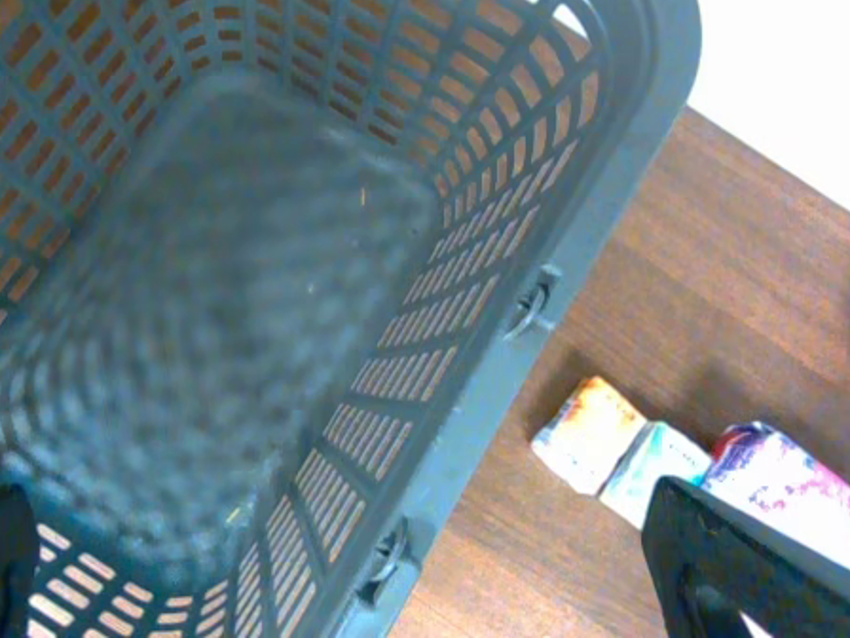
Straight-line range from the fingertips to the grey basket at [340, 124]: 0.423 meters.
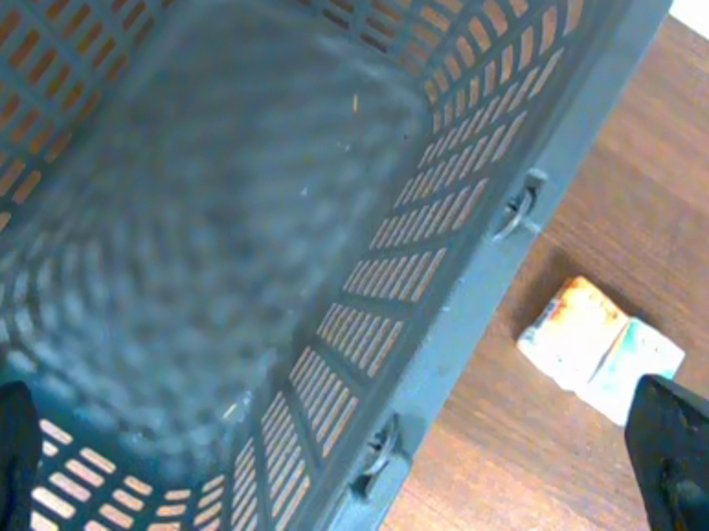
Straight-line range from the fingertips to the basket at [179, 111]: 0.420 meters.
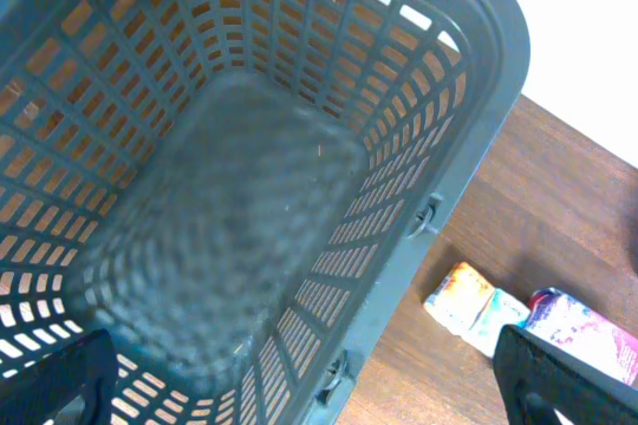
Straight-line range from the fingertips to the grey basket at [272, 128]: 0.425 meters.
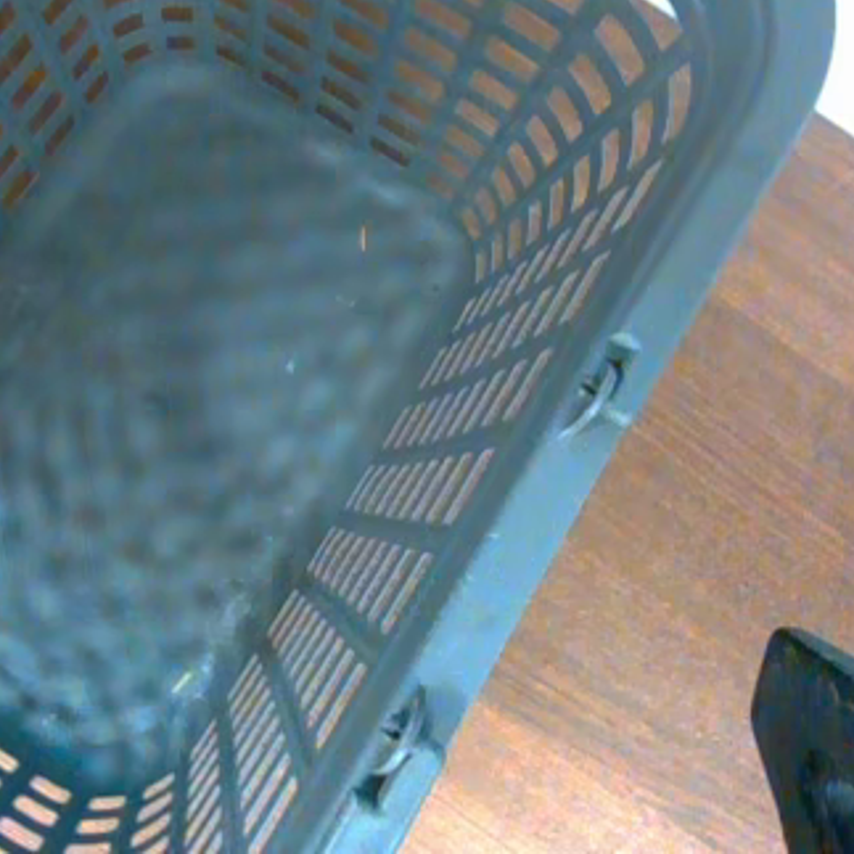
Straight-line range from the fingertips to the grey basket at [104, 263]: 0.417 meters.
